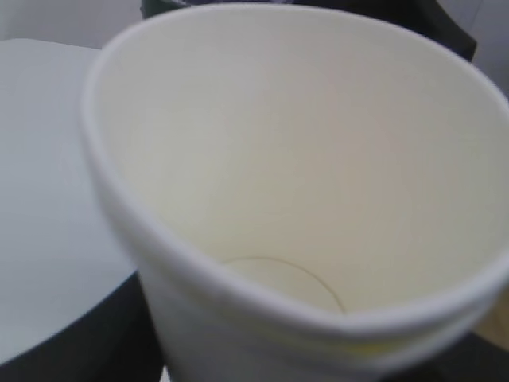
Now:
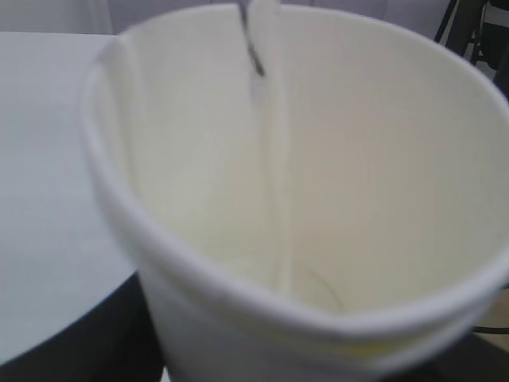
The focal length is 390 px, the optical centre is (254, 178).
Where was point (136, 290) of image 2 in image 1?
on the gripper
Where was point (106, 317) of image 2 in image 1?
on the gripper
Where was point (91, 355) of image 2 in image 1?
on the gripper
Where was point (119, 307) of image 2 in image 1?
on the gripper
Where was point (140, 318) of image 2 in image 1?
on the gripper
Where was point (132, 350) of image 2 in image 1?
on the gripper
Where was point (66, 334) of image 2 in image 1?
on the gripper
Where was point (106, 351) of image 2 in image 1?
on the gripper
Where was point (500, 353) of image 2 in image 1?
on the gripper
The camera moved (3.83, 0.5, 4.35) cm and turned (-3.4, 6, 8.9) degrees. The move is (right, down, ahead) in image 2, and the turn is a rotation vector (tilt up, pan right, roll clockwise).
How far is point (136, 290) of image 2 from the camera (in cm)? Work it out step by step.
In image 1: it moves with the camera, so can't triangulate
Depth by eye ≈ 9.3 cm
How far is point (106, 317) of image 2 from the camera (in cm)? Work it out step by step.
In image 1: it moves with the camera, so can't triangulate
Depth by eye ≈ 8.1 cm
